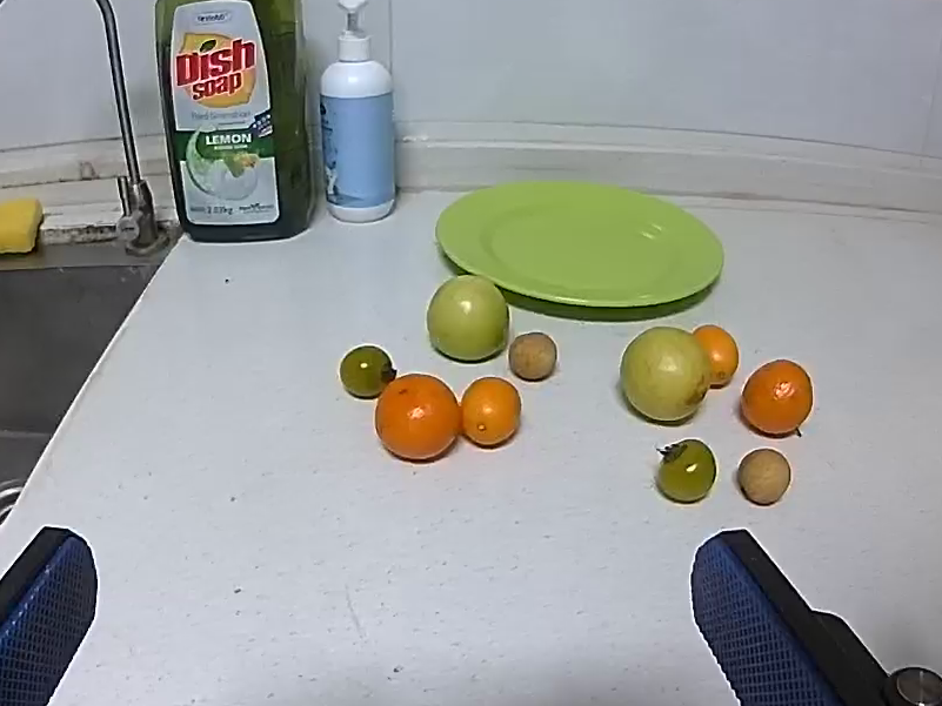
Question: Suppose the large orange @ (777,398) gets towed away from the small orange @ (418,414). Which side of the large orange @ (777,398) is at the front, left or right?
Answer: right

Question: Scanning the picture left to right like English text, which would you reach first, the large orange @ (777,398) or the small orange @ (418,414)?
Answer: the small orange

